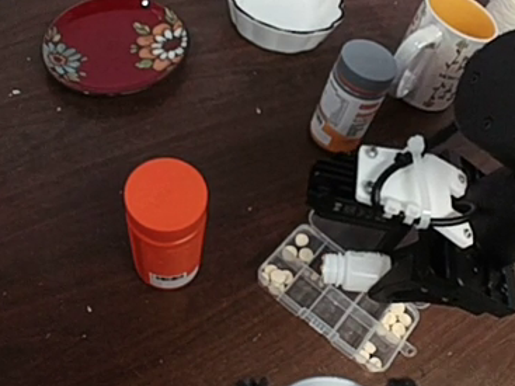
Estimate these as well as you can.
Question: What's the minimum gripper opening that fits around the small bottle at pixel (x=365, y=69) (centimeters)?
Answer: 4.8 centimeters

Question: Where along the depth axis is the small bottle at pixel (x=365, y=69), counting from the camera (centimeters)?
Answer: 39.0 centimeters

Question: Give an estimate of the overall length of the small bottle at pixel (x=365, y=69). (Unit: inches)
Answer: 4.4 inches

